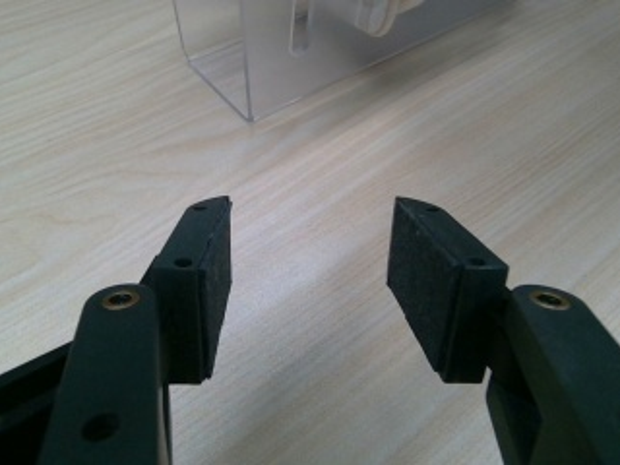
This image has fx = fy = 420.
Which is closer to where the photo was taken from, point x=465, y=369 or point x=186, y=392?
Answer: point x=465, y=369
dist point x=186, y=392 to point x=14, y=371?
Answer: around 71 mm
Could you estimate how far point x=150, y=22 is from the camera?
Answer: around 252 mm
